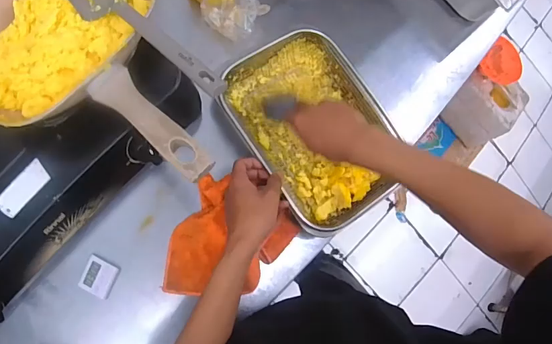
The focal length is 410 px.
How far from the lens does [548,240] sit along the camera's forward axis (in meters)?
0.33

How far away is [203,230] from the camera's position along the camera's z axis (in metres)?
0.63

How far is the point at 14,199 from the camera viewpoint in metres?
0.50

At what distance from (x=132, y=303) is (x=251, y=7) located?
533 mm

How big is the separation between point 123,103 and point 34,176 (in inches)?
8.56

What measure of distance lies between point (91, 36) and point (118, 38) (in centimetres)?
3.8

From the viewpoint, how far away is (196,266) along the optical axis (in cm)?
62.6

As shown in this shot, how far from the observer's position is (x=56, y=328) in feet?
1.87

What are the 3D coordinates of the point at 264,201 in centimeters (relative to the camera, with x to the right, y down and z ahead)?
(-1.4, 3.8, 52.3)

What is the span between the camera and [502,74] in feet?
4.50

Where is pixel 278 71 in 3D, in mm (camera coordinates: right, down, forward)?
(4, -169, 677)

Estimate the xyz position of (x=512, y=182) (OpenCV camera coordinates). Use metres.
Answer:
(1.108, 0.034, 1.696)

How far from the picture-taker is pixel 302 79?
27.28 inches

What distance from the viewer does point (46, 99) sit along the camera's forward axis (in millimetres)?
462

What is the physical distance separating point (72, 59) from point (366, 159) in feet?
1.27

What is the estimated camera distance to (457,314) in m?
1.52
